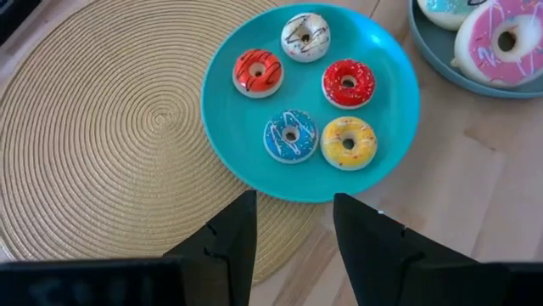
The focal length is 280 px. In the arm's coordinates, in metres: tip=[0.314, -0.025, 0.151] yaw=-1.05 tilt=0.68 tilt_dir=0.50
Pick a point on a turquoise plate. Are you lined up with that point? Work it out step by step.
Turquoise plate: pixel (229, 127)
Where the gripper would land if lowered vertically: (283, 230)
Offset right in the image ≈ -0.050 m
Offset up in the image ≈ 0.092 m
Image right, in the arm's axes = (cos(yaw), sin(yaw)) = (cos(-1.05), sin(-1.05)) = (0.498, -0.867)
Image up, in the arm's axes = (-sin(yaw), cos(yaw)) = (0.867, 0.498)
Move = offset right × image right + offset up × image up = -0.050 × (0.498, -0.867) + 0.092 × (0.867, 0.498) = (0.055, 0.089) m
Goal = tip + move = (0.314, -0.025) + (0.055, 0.089) = (0.369, 0.064) m
Length of the move = √(0.055² + 0.089²) = 0.105 m
Lined up (within 0.02 m)? 0.105 ≥ 0.02, so no
